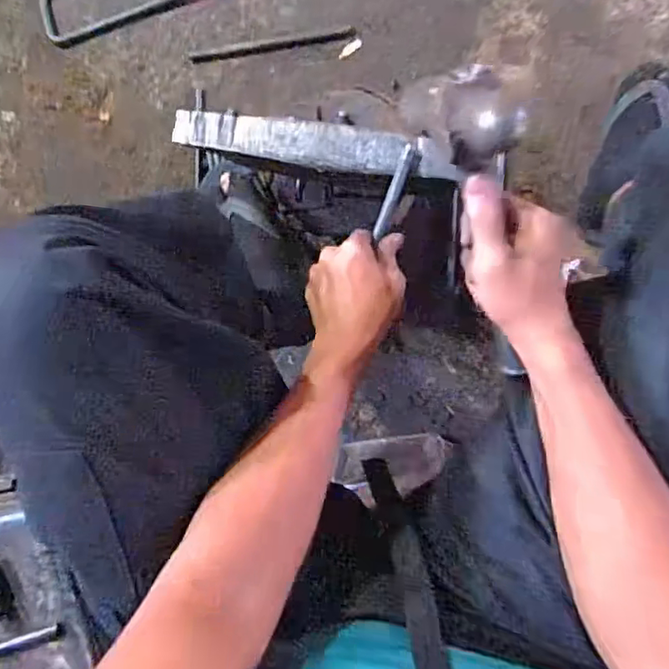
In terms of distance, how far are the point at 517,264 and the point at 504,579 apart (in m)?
0.236

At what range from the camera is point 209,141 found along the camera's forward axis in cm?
57.1

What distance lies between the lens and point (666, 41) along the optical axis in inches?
34.57

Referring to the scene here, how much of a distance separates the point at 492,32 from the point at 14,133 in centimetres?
84.8

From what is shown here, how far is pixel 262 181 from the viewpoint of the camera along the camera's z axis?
2.345 ft

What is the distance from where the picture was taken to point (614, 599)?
0.357 metres

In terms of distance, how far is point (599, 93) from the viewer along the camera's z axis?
889mm

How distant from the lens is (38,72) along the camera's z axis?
3.174ft

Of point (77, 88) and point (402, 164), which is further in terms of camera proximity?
point (77, 88)

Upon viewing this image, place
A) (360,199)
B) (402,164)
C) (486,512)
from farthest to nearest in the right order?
(360,199), (402,164), (486,512)

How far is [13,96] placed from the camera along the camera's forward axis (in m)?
0.974

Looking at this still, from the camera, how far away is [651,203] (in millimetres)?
842

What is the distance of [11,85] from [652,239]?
110.8 centimetres

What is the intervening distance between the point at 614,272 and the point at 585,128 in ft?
0.749

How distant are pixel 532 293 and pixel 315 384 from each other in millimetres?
171

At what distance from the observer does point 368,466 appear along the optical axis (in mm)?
561

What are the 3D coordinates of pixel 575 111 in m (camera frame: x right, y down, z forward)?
(0.375, -0.350, 0.891)

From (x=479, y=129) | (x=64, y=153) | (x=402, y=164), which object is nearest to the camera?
(x=479, y=129)

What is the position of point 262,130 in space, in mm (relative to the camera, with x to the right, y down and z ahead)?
(-75, -211, 567)

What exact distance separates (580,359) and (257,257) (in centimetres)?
45.6

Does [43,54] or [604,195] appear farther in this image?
[43,54]

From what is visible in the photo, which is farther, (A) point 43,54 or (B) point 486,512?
(A) point 43,54

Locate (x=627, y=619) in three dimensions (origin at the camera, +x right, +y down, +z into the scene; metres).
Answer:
(0.172, 0.168, 0.349)
